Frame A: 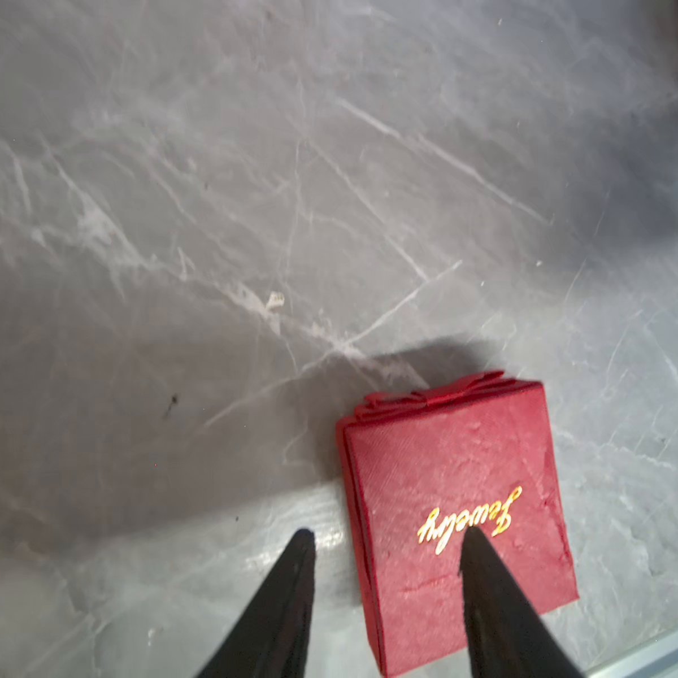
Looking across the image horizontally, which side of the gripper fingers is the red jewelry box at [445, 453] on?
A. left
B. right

B

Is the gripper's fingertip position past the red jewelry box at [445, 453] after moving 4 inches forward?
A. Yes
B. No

A

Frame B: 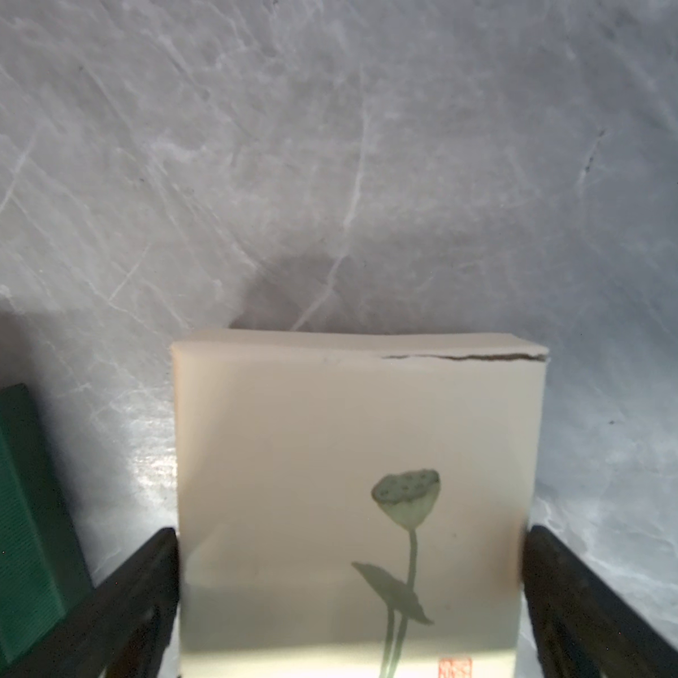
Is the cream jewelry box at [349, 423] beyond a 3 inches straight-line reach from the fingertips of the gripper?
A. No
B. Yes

A

